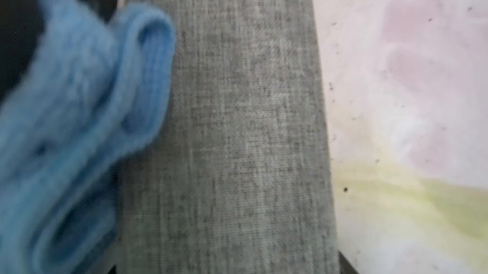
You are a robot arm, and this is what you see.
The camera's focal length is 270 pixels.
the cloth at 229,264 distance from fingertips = 1.5 inches
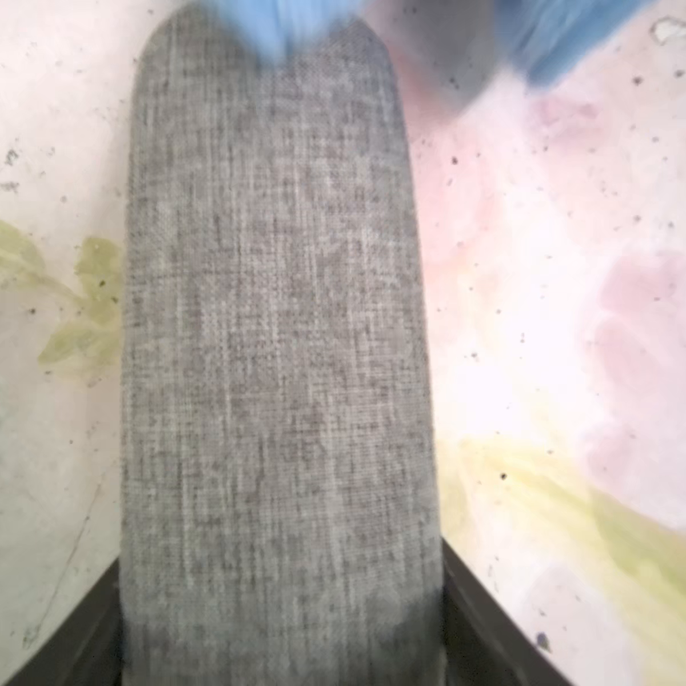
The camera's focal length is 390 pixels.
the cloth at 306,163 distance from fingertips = 3.3 inches
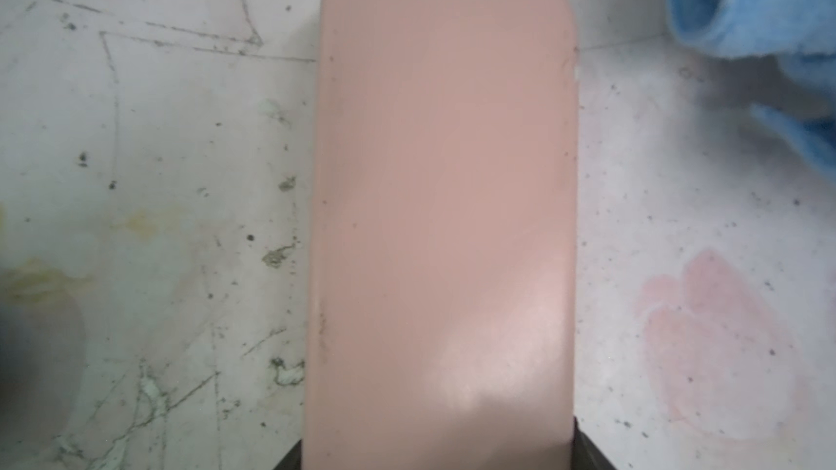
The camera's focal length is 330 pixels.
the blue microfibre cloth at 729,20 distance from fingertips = 5.0 inches
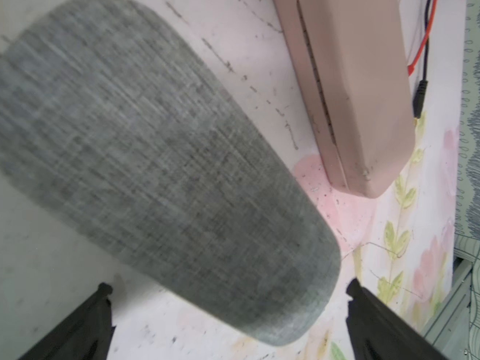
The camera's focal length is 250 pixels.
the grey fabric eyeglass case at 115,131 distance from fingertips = 2.9 inches
